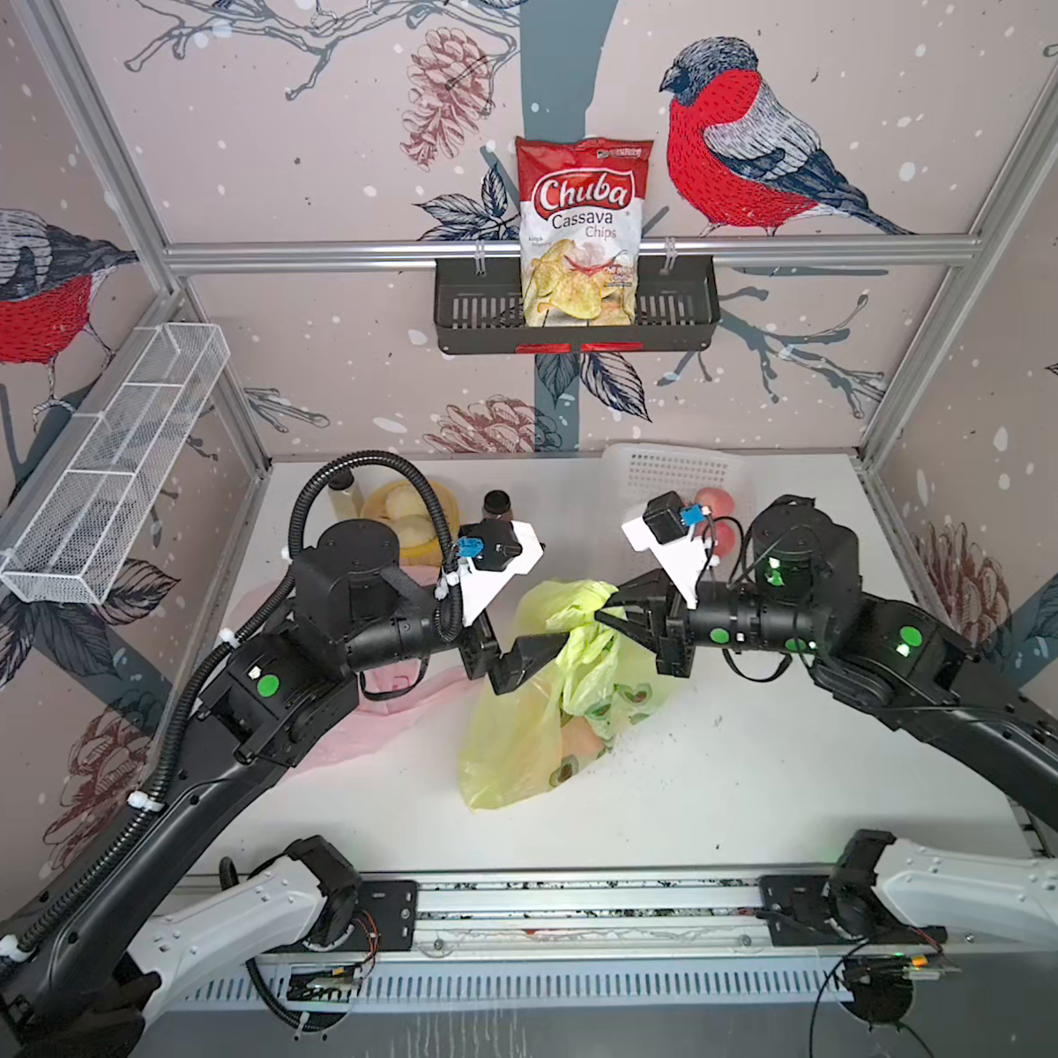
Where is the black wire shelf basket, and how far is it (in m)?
(480, 305), 0.958 m
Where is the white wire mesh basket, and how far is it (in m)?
(115, 460), 0.801 m
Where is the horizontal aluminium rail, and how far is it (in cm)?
(814, 247), 96.4 cm
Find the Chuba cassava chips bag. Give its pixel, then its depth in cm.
(580, 259), 87.1 cm
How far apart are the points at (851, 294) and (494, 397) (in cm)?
63.1
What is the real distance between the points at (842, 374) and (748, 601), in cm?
83.2
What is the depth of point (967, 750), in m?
0.441
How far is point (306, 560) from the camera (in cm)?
43.8
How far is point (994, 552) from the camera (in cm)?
97.1
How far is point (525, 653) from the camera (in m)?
0.504
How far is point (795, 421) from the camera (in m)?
1.235
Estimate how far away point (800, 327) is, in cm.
110.4
